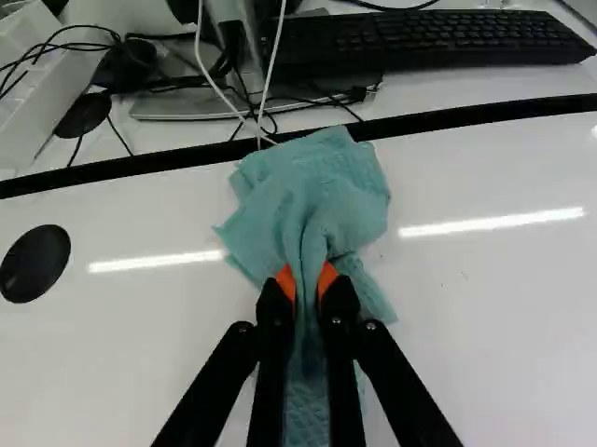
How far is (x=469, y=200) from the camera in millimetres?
231

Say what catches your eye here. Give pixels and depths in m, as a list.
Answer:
- keyboard (438, 37): 0.283 m
- green towel (322, 196): 0.187 m

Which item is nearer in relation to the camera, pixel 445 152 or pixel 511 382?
pixel 511 382

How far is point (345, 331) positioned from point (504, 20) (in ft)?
1.564

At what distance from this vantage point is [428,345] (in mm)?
184

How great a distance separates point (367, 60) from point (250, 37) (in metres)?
0.142

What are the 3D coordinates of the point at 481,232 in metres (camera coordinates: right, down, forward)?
(0.172, 0.000, 0.217)

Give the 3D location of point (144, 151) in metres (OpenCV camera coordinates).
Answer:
(-0.207, -0.103, 0.280)

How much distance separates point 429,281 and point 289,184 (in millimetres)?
154

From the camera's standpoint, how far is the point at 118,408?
0.179m

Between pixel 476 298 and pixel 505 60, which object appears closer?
pixel 476 298

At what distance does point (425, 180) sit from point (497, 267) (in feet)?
0.358

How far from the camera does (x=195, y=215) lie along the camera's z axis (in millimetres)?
246

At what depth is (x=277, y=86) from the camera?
28.9 cm

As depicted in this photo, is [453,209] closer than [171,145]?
Yes

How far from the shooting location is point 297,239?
0.519ft

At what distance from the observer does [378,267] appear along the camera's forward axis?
0.693 ft

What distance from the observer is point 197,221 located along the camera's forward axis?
243 mm
